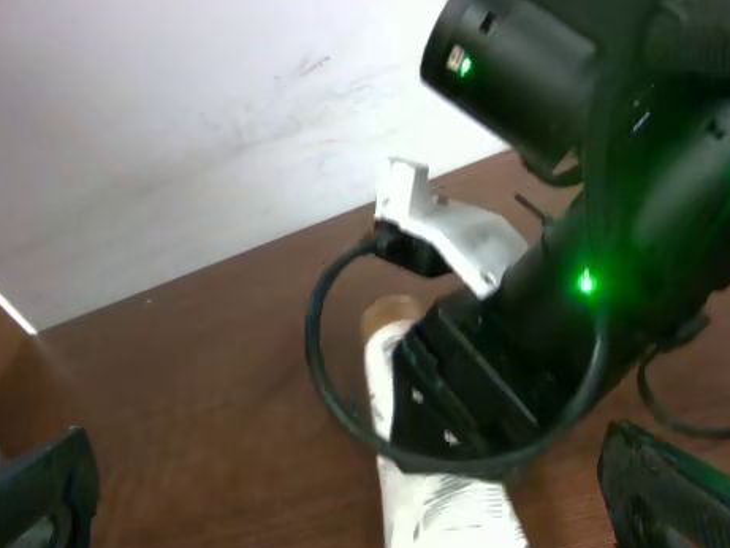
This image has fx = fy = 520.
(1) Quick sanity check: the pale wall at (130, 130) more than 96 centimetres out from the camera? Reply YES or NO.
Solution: NO.
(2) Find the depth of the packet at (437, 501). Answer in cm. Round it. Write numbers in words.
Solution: Twenty-two centimetres.
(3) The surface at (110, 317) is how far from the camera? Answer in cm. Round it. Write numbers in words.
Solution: Sixty-six centimetres.
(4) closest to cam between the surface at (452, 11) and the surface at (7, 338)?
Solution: The surface at (452, 11).
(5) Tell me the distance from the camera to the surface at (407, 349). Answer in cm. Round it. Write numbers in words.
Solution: Twenty-one centimetres.
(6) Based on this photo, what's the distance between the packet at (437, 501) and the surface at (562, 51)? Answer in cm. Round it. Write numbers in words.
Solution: Eighteen centimetres.
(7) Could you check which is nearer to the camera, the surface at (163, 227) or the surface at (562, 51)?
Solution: The surface at (562, 51).
